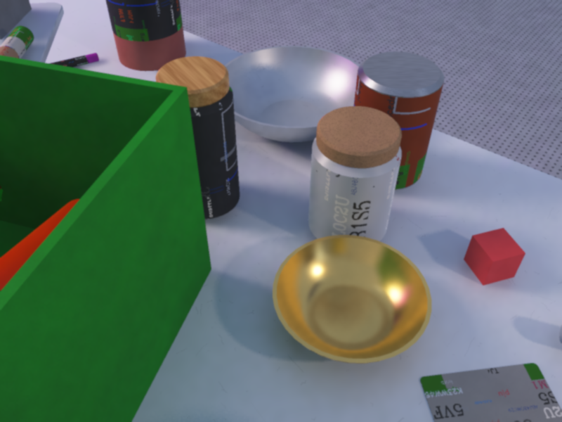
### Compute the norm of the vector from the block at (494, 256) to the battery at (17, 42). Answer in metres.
0.45 m

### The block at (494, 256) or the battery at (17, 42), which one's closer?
The block

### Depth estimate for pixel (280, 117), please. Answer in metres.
0.59 m

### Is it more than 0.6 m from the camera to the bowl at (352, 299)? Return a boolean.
False

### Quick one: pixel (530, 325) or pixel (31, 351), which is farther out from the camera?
Pixel (530, 325)

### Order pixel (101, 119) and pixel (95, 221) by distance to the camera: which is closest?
Pixel (95, 221)

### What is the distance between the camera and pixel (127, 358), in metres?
0.32 m

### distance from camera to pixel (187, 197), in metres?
0.36 m

